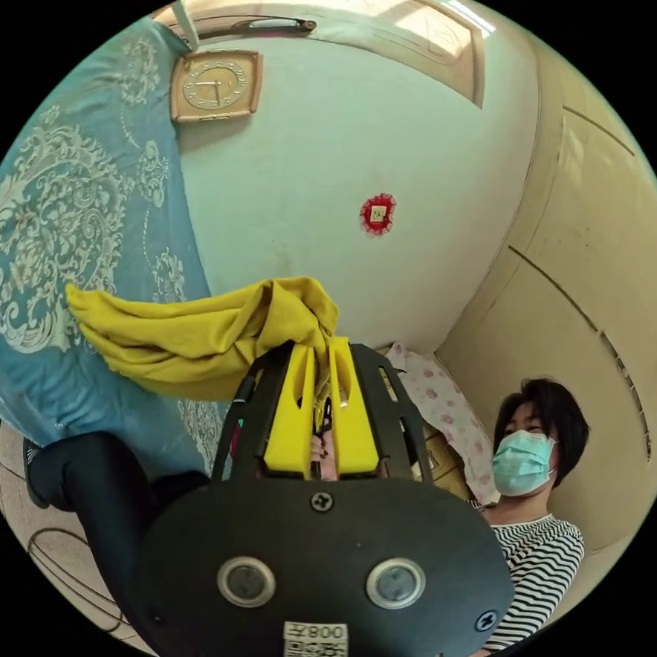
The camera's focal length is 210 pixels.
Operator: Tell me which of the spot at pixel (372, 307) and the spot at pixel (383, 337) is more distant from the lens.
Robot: The spot at pixel (383, 337) is more distant.
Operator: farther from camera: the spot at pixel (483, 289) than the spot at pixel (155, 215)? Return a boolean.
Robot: true
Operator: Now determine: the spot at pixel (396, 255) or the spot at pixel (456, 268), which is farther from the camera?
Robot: It would be the spot at pixel (456, 268).
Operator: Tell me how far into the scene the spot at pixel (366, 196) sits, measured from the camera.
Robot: Approximately 1.20 metres.
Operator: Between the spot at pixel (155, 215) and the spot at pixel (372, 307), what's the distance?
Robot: roughly 1.75 metres
